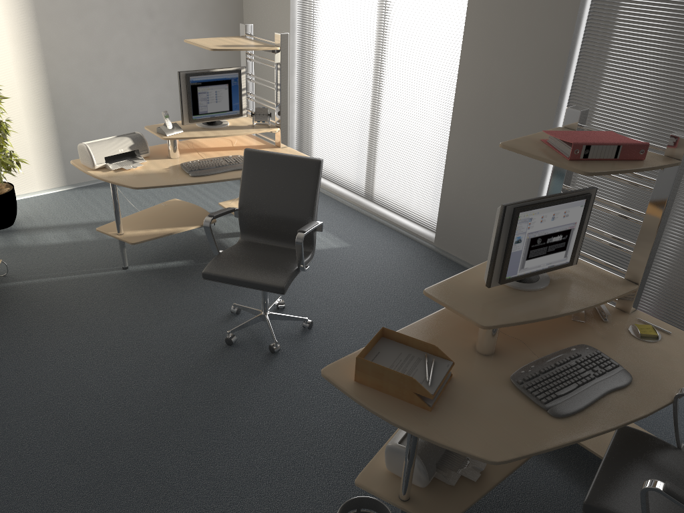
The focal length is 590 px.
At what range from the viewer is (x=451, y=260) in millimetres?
4637

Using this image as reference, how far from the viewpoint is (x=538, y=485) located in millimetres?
2754

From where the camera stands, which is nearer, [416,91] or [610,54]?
[610,54]

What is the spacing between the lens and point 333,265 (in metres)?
4.48

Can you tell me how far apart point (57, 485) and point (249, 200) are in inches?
70.5

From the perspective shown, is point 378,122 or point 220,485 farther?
point 378,122

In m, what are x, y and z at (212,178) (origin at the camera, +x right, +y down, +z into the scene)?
(-0.86, -0.52, 3.95)

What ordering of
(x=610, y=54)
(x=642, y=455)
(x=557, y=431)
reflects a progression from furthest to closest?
(x=610, y=54)
(x=642, y=455)
(x=557, y=431)

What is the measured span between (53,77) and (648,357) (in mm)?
4947

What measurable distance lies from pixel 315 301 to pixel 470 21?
2.14 metres

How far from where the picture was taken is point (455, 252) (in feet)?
15.2

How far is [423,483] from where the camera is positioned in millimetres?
2330

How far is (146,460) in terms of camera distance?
2.77 m

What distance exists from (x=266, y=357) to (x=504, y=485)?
1.49 meters

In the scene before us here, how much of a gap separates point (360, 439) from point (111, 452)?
1.19 meters

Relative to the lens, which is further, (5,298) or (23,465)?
(5,298)

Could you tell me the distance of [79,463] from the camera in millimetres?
2735

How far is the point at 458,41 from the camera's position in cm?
414

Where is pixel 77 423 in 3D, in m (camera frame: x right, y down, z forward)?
(-1.32, 0.83, 2.95)

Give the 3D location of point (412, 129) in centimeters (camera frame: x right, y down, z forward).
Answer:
(56, -101, 471)

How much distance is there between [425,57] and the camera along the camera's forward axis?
441 cm

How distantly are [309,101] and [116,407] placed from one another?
3.52 metres

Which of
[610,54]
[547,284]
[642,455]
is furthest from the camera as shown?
[610,54]
